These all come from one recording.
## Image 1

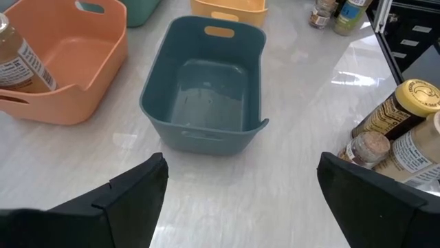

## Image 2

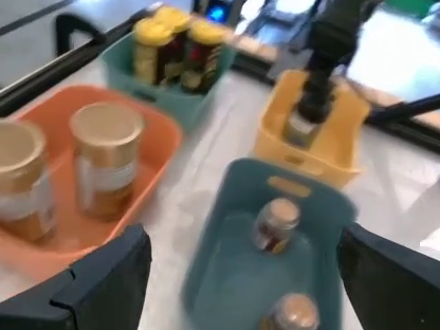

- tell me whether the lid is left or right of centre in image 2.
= left
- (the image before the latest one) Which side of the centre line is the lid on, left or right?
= right
